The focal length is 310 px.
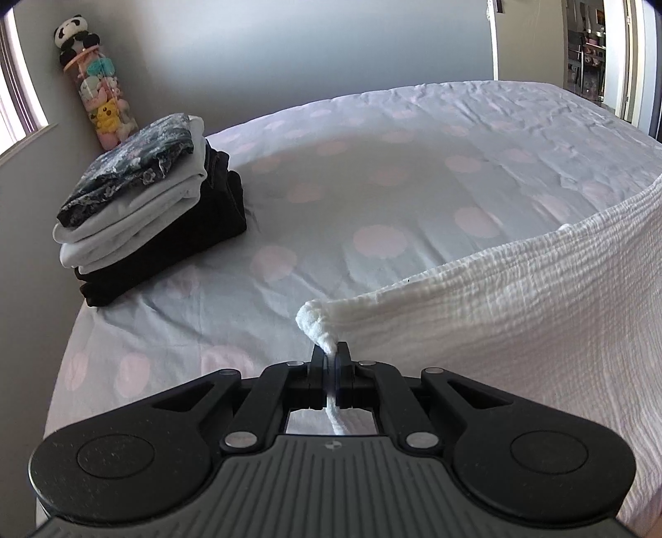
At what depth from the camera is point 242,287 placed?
401mm

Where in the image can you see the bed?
(372,186)

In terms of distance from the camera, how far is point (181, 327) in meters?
0.37

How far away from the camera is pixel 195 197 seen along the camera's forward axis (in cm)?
38.5

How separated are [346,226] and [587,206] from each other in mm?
425

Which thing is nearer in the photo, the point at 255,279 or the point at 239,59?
the point at 255,279

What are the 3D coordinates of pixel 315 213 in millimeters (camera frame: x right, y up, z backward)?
(-27, 100, -481)

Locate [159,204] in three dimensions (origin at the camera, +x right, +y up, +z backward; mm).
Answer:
(-228, 95, -353)

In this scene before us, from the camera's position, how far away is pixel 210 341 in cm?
35.0

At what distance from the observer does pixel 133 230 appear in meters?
0.37

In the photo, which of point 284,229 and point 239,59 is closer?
point 284,229

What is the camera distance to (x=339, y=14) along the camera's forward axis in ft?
4.18

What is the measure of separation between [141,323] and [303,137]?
0.58 metres

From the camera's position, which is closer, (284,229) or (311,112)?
(284,229)

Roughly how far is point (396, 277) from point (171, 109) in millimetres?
1873

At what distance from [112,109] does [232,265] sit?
1664 mm

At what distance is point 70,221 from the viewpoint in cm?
32.1

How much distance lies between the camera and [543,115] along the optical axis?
662mm

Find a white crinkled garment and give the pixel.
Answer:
[517,315]
